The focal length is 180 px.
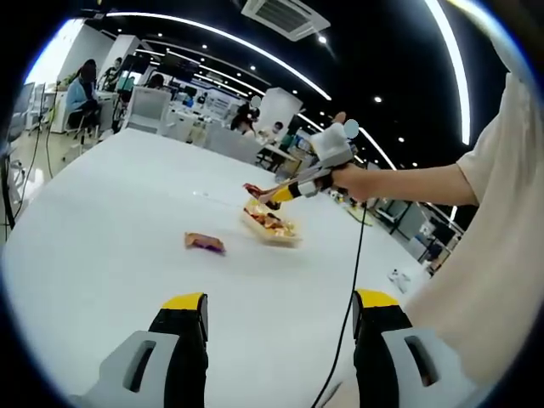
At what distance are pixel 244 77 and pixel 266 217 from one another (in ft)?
20.303

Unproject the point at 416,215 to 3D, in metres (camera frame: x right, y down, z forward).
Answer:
(4.640, 0.183, 4.636)

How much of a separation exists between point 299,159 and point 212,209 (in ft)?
14.714

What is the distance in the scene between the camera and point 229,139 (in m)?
1.181

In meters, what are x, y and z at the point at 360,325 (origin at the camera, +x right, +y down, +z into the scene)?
(0.045, 0.061, 0.073)

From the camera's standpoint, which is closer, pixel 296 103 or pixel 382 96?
pixel 382 96

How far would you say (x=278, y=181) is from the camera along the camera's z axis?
107.4cm

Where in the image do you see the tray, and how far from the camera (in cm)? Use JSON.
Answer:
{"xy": [270, 228], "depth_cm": 51.7}

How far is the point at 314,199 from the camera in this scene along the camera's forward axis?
120.8 centimetres

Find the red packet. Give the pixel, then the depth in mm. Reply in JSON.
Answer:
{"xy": [253, 190], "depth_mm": 389}

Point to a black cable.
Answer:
(358,255)

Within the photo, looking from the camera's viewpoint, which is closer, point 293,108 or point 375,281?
point 375,281

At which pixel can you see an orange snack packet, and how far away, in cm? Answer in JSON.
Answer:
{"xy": [205, 242], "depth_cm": 33.4}

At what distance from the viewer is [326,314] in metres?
0.332

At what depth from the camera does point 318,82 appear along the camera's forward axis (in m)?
3.533

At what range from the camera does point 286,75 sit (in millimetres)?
4030

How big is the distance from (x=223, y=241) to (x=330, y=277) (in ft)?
1.002

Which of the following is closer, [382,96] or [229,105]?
[382,96]

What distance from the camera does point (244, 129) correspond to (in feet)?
7.220

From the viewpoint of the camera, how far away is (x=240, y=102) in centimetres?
504.8

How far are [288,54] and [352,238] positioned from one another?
401.9cm
